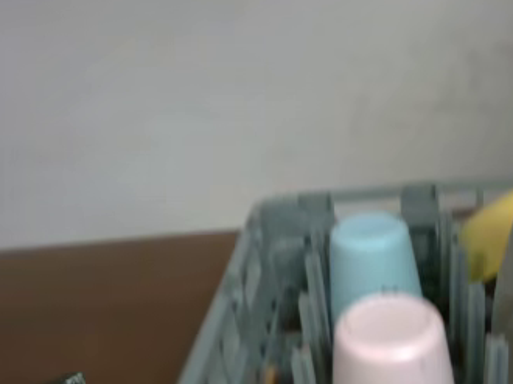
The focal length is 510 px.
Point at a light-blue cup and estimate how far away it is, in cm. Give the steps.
Location: (373, 265)
Edge pixels: (329, 271), (413, 255)
Span in the image = √((413 − 329)² + (271 − 255)²) = 86 px
Real span ≈ 6.1 cm
Distance from the camera = focal length × real span ÷ span in the image = 510 × 6.1 ÷ 86 = 36.2 cm
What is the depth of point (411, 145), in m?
0.607
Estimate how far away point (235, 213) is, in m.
0.650
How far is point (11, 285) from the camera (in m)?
0.588
